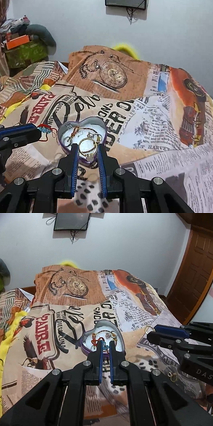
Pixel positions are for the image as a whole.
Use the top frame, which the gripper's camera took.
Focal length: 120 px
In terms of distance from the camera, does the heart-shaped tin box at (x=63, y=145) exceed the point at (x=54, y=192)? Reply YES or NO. YES
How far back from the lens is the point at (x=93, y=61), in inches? Close to 21 inches.
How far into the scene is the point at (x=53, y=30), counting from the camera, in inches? Approximately 51 inches.
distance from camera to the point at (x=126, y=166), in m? About 0.20 metres.
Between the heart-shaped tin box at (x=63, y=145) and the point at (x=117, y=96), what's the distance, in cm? They're about 32 centimetres apart.
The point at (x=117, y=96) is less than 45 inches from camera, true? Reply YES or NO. YES
